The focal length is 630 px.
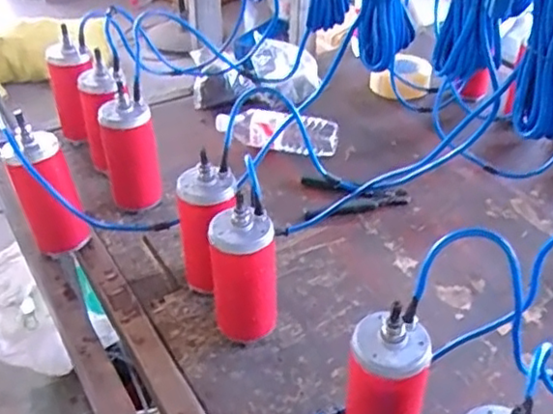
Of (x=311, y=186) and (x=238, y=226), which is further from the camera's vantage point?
(x=311, y=186)

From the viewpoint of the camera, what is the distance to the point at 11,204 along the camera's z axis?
1032mm

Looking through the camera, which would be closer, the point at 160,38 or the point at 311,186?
the point at 311,186

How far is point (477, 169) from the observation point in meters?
1.08

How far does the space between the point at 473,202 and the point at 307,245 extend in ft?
0.96

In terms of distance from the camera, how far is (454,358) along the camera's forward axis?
2.513 ft

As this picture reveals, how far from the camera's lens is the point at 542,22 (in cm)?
53.1

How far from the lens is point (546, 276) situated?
34.48 inches

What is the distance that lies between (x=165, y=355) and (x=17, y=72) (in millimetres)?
2075

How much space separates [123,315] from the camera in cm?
83.1

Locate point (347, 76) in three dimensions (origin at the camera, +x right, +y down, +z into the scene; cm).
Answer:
(14.9, -27.3, 130.7)

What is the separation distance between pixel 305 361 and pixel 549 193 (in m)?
0.52

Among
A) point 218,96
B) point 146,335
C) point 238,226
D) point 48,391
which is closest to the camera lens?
point 238,226

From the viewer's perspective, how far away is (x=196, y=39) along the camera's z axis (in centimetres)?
119.9

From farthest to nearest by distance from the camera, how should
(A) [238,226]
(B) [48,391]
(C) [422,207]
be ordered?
(B) [48,391] > (C) [422,207] > (A) [238,226]

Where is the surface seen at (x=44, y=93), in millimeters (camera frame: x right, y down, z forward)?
(-883, -435, 2415)

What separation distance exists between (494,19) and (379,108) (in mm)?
611

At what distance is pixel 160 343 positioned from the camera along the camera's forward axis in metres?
0.80

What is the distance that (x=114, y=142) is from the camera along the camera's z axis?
914 millimetres

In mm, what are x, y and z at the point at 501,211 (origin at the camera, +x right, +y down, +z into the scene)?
(362, 8, 998)

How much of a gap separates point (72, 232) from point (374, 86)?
664 mm

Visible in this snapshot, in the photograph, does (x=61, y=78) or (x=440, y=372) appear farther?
(x=61, y=78)

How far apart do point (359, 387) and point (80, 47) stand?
71.6cm
